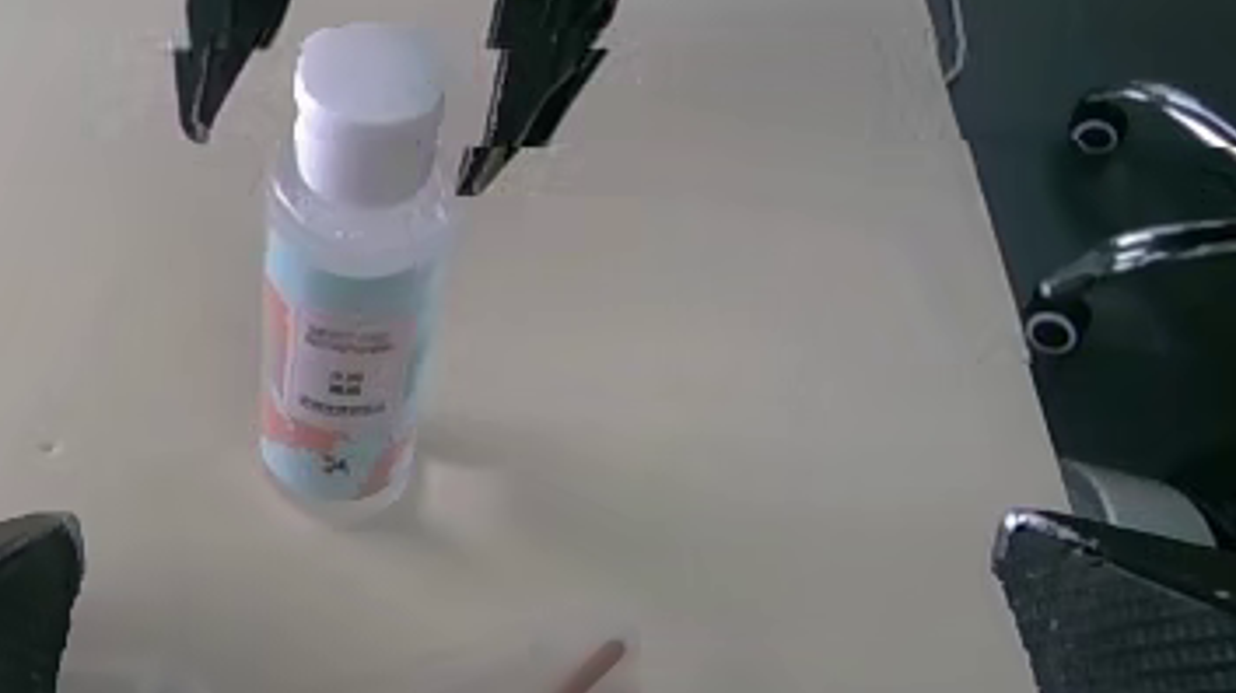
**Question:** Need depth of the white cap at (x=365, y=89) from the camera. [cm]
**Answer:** About 20.3 cm.

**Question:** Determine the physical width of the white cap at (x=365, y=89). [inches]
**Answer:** About 0.8 in.

